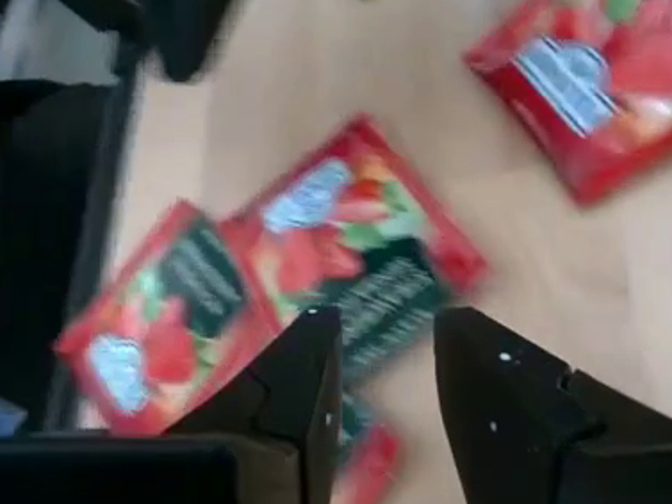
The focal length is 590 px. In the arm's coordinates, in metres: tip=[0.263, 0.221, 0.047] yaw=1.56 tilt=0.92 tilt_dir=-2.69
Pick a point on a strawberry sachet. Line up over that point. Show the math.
Strawberry sachet: pixel (175, 326)
Going straight down, the gripper lands at: (483, 370)
Error right in the picture ≈ -0.106 m
Error up in the picture ≈ 0.024 m
Picture right, in the arm's axes = (cos(yaw), sin(yaw)) = (cos(1.56), sin(1.56)) = (0.011, 1.000)
Picture up, in the arm's axes = (-sin(yaw), cos(yaw)) = (-1.000, 0.011)
Move = error right * picture right + error up * picture up = -0.106 * (0.011, 1.000) + 0.024 * (-1.000, 0.011) = (-0.025, -0.106) m
Target = tip + move = (0.263, 0.221) + (-0.025, -0.106) = (0.238, 0.115) m
Distance to move = sqrt((-0.025)^2 + (-0.106)^2) = 0.109 m
Lined up to begin with (within 0.02 m)? 0.109 >= 0.02, so no
